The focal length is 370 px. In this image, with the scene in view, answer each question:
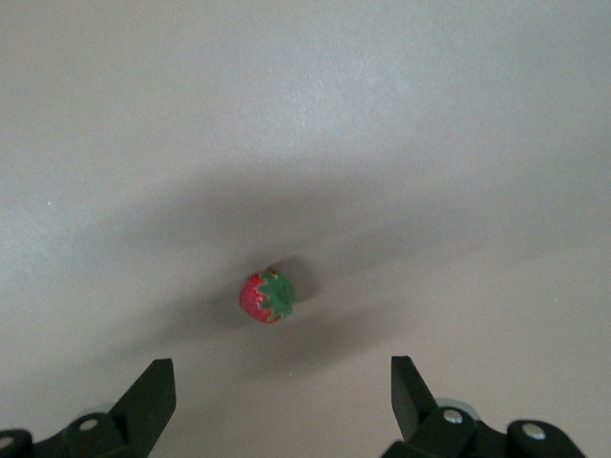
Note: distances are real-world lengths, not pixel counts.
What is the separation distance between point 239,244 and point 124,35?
0.135 metres

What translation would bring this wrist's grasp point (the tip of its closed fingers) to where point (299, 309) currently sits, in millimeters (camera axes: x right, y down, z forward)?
(5, -8, 79)

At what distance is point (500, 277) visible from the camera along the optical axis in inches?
9.49

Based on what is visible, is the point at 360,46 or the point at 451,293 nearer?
the point at 360,46

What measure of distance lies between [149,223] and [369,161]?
0.141 m

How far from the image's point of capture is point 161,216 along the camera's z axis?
8.96 inches

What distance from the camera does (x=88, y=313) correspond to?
240 mm

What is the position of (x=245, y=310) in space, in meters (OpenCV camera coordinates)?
(-0.037, 0.048, 0.223)

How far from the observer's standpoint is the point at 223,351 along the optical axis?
248 mm

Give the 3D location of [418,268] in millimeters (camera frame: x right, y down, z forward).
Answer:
(72, 25, 239)

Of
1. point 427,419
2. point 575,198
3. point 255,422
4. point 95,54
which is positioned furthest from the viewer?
point 255,422

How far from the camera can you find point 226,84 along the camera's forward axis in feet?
0.696

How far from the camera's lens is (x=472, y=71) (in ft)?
0.702

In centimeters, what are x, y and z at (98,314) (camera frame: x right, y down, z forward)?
(-13.7, 5.5, 24.0)

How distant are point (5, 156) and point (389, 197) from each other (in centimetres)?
23.2

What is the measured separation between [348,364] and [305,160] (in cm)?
14.0

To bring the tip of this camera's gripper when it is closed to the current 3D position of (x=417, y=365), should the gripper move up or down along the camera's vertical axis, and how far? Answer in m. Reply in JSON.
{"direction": "down", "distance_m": 0.034}

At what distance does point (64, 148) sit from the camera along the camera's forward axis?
217 millimetres

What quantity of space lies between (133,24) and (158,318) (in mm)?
177

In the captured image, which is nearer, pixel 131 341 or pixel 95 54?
pixel 95 54

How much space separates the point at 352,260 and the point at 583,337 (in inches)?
6.71

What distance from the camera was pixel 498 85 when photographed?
21.6cm

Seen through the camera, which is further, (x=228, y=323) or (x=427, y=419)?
(x=228, y=323)

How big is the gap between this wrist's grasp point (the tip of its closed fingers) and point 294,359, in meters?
0.091

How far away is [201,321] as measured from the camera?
0.243 metres

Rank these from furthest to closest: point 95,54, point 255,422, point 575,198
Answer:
point 255,422
point 575,198
point 95,54

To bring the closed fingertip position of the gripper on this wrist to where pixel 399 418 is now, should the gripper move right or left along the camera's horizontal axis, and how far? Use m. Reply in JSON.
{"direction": "right", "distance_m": 0.045}
